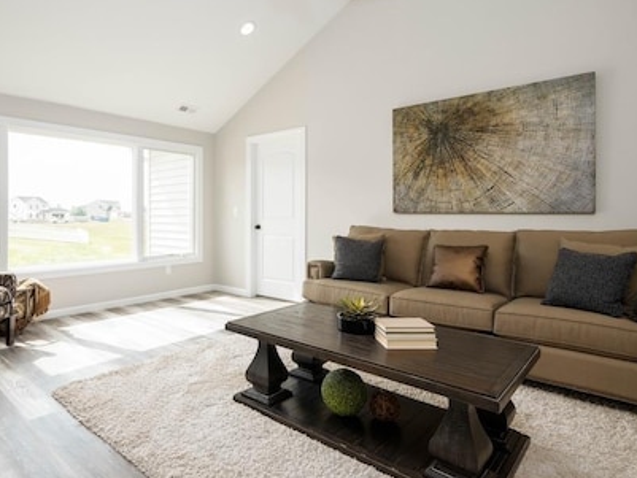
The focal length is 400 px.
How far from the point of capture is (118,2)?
312 cm

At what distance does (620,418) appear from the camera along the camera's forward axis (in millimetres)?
2539

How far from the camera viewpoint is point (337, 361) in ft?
6.24

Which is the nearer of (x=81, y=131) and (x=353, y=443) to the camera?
(x=353, y=443)

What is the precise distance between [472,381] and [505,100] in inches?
111

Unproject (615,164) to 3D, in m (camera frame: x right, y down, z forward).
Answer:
(2.12, -0.56, 3.39)

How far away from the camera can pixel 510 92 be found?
3.69 metres

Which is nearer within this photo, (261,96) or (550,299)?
(550,299)

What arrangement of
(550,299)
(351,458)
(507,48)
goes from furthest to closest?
(507,48) → (550,299) → (351,458)

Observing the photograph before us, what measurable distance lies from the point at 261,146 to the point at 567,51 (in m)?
3.28

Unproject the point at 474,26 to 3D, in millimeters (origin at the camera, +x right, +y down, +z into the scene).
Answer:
(1326, -1908, 3856)

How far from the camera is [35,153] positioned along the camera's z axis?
3.78 metres

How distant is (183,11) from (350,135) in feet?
6.92

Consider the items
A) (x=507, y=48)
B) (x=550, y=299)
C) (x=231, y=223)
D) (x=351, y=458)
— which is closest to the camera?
(x=351, y=458)

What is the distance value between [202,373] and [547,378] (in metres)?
2.18

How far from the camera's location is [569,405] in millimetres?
2666

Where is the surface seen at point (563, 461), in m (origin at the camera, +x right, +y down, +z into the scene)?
(1.06, 1.00, 2.05)

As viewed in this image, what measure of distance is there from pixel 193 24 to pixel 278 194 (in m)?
2.23

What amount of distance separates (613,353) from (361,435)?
5.22ft

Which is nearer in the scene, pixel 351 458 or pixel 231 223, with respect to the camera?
pixel 351 458

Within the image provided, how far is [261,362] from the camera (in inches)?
91.1

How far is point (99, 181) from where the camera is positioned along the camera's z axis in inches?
174

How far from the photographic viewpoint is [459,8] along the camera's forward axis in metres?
3.90
